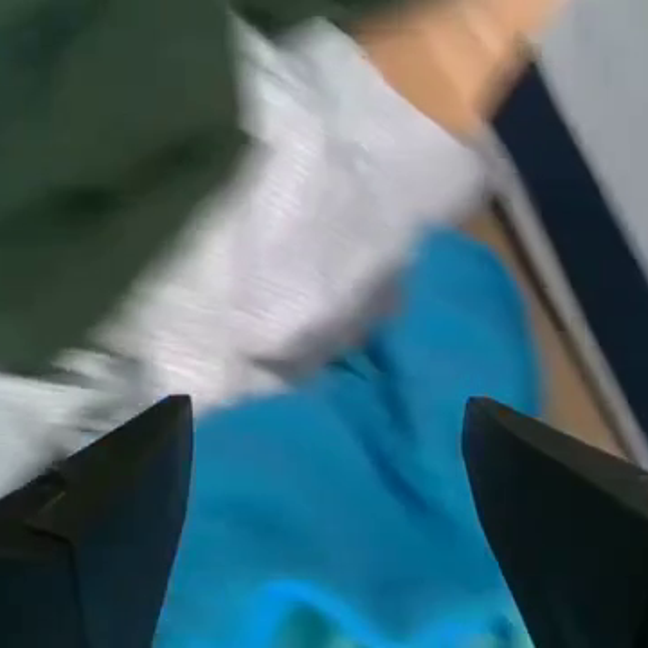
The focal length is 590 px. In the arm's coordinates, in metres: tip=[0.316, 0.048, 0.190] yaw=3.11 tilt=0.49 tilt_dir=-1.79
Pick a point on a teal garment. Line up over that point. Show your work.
Teal garment: pixel (373, 486)
Spot straight below the gripper: (276, 412)
Offset right in the image ~ 0.034 m
Offset up in the image ~ -0.027 m
Image right, in the arm's axes = (cos(yaw), sin(yaw)) = (cos(3.11), sin(3.11)) = (-1.000, 0.032)
Image up, in the arm's axes = (-sin(yaw), cos(yaw)) = (-0.032, -1.000)
Move = offset right * image right + offset up * image up = 0.034 * (-1.000, 0.032) + (-0.027) * (-0.032, -1.000) = (-0.033, 0.028) m
New position = tip + move = (0.316, 0.048) + (-0.033, 0.028) = (0.283, 0.076) m
Length of the move = sqrt((-0.033)**2 + 0.028**2) = 0.043 m
Lined up before the move (within 0.02 m)? 0.043 >= 0.02, so no
